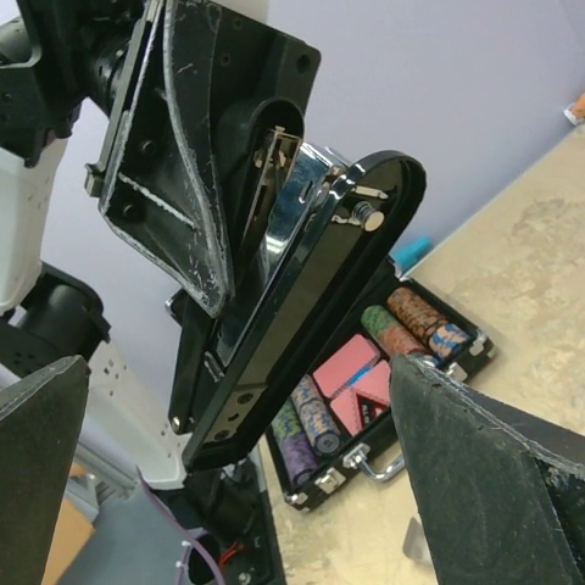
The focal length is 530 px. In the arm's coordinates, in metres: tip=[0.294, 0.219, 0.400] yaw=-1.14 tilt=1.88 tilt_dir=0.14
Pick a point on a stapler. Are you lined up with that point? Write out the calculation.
Stapler: pixel (310, 293)
Where the gripper would land, going straight down: below the image
Offset right in the image ≈ 0.029 m
Offset up in the image ≈ 0.039 m
Image right, in the arm's axes = (cos(yaw), sin(yaw)) = (cos(-1.14), sin(-1.14)) = (0.418, -0.909)
Image up, in the arm's axes = (-sin(yaw), cos(yaw)) = (0.909, 0.418)
Move = offset right × image right + offset up × image up = 0.029 × (0.418, -0.909) + 0.039 × (0.909, 0.418) = (0.048, -0.010) m
Target = tip + move = (0.294, 0.219) + (0.048, -0.010) = (0.342, 0.209) m
Distance to move = √(0.048² + (-0.010)²) = 0.049 m
Lined up (within 0.02 m)? 0.049 ≥ 0.02, so no
